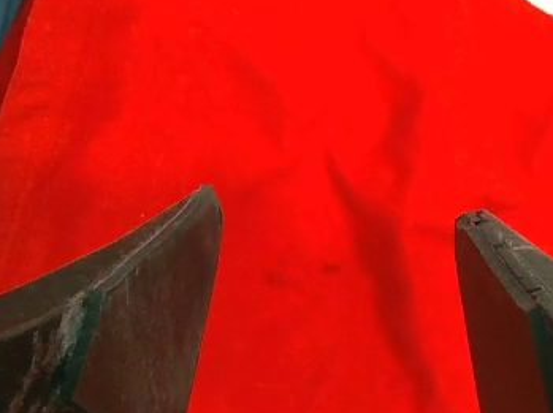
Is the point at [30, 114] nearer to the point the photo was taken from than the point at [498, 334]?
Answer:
no
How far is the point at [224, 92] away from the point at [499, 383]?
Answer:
around 155 mm
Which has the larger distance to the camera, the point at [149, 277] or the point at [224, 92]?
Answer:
the point at [224, 92]
